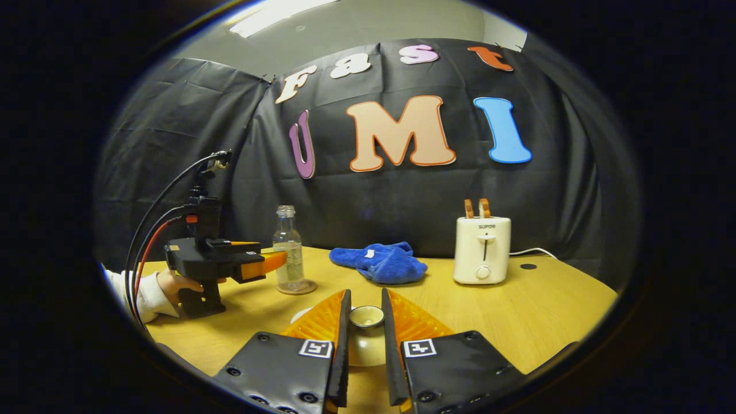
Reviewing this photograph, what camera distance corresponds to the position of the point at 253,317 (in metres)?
0.217

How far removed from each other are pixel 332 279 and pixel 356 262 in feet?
0.380

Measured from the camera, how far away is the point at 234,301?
261 millimetres

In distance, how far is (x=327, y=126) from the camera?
2.468 ft

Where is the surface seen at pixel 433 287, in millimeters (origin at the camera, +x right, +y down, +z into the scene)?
(154, 204, 386)

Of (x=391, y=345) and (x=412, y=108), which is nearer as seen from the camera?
(x=391, y=345)

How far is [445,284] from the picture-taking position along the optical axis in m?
0.394

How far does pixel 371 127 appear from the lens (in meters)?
0.676

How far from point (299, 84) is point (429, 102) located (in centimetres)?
84.5

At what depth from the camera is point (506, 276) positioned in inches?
14.05

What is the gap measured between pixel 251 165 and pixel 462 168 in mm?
1113

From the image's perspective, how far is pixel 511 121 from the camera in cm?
44.8

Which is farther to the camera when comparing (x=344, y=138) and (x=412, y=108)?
(x=344, y=138)

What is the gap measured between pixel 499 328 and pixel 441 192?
1.697ft

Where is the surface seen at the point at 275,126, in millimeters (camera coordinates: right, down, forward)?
(-551, -569, 879)

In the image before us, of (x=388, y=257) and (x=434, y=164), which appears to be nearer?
(x=388, y=257)

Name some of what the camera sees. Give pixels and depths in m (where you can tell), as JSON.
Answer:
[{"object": "white toaster", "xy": [481, 250], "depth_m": 0.340}, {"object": "blue cloth", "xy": [379, 261], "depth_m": 0.469}, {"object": "white sleeve", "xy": [152, 290]}, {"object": "wooden table", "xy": [547, 305]}, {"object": "cream teacup lid", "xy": [367, 317], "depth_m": 0.106}]

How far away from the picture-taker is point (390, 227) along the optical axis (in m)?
0.703
